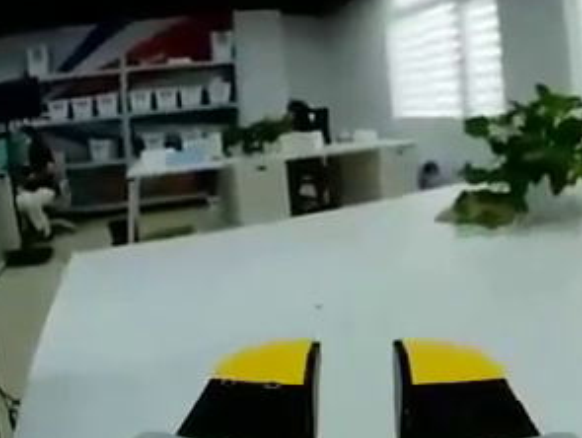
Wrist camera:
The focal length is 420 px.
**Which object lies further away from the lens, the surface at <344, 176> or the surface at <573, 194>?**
surface at <344, 176>

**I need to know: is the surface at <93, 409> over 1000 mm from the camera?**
No

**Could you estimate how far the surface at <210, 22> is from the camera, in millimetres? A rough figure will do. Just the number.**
5406

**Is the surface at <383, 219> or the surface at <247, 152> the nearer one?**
surface at <383, 219>

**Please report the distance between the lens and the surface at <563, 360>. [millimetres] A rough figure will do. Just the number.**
430

